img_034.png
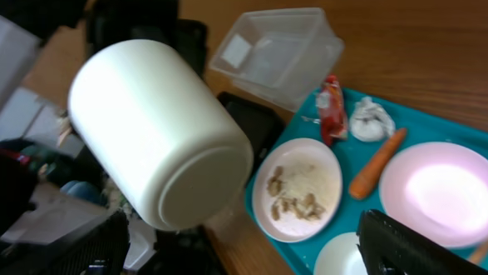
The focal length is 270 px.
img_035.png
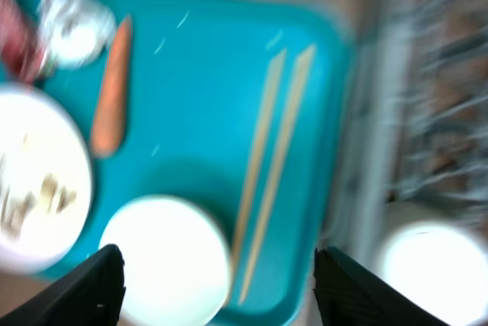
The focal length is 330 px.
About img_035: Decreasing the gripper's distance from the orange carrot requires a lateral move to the left.
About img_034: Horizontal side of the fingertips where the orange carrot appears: right
